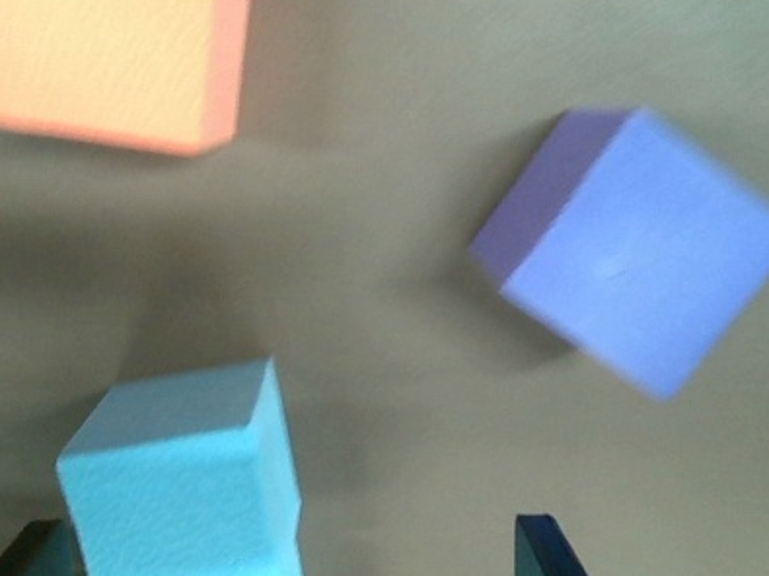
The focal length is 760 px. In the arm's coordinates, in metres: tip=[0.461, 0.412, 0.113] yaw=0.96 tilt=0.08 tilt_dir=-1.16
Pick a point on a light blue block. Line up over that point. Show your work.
Light blue block: at (176, 475)
Spot straight below the gripper: (322, 363)
Error right in the picture ≈ -0.039 m
Error up in the picture ≈ -0.014 m
Picture right, in the arm's axes = (cos(yaw), sin(yaw)) = (cos(0.96), sin(0.96)) = (0.574, 0.819)
Picture up, in the arm's axes = (-sin(yaw), cos(yaw)) = (-0.819, 0.574)
Move = error right × picture right + error up × picture up = -0.039 × (0.574, 0.819) + (-0.014) × (-0.819, 0.574) = (-0.011, -0.040) m
New position = tip + move = (0.461, 0.412) + (-0.011, -0.040) = (0.450, 0.372) m
Length of the move = √((-0.011)² + (-0.040)²) = 0.041 m
Lined up before moving (within 0.02 m)? 0.041 ≥ 0.02, so no
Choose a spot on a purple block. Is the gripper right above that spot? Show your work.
Purple block: at (625, 238)
Spot straight below the gripper: (322, 363)
Error right in the picture ≈ 0.088 m
Error up in the picture ≈ 0.054 m
Picture right, in the arm's axes = (cos(yaw), sin(yaw)) = (cos(0.96), sin(0.96)) = (0.574, 0.819)
Picture up, in the arm's axes = (-sin(yaw), cos(yaw)) = (-0.819, 0.574)
Move = error right × picture right + error up × picture up = 0.088 × (0.574, 0.819) + 0.054 × (-0.819, 0.574) = (0.006, 0.103) m
New position = tip + move = (0.461, 0.412) + (0.006, 0.103) = (0.467, 0.515) m
Length of the move = √(0.006² + 0.103²) = 0.103 m
Lined up (within 0.02 m)? 0.103 ≥ 0.02, so no
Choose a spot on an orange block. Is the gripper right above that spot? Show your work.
Orange block: at (115, 10)
Spot straight below the gripper: (322, 363)
Error right in the picture ≈ -0.047 m
Error up in the picture ≈ 0.116 m
Picture right, in the arm's axes = (cos(yaw), sin(yaw)) = (cos(0.96), sin(0.96)) = (0.574, 0.819)
Picture up, in the arm's axes = (-sin(yaw), cos(yaw)) = (-0.819, 0.574)
Move = error right × picture right + error up × picture up = -0.047 × (0.574, 0.819) + 0.116 × (-0.819, 0.574) = (-0.122, 0.028) m
New position = tip + move = (0.461, 0.412) + (-0.122, 0.028) = (0.339, 0.440) m
Length of the move = √((-0.122)² + 0.028²) = 0.125 m
Lined up (within 0.02 m)? 0.125 ≥ 0.02, so no
